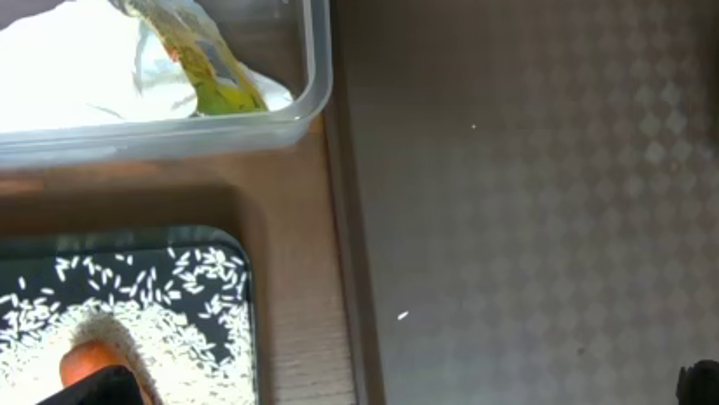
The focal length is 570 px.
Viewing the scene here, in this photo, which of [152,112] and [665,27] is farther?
[665,27]

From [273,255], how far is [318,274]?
0.03 m

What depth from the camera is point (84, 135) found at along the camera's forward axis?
219 millimetres

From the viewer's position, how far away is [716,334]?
32.1 centimetres

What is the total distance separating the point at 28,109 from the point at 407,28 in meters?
0.21

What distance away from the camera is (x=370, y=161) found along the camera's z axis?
32.2 cm

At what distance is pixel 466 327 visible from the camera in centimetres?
31.6

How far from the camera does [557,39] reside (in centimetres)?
33.3

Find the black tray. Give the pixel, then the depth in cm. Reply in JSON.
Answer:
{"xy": [23, 248], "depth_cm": 31.0}

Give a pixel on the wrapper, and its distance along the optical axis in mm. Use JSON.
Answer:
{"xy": [180, 27], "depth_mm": 279}

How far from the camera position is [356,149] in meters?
0.32

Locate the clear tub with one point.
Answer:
(313, 35)

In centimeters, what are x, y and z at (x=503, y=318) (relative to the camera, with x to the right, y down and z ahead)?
(8.2, 6.6, 31.7)

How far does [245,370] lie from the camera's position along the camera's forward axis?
0.31m

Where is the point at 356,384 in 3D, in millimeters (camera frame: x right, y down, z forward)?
(-1, 99, 310)

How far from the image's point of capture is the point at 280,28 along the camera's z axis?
326 millimetres

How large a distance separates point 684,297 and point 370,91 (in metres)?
0.22

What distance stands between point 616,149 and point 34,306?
333 mm

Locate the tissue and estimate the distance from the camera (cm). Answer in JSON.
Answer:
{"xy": [41, 61], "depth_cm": 31.2}
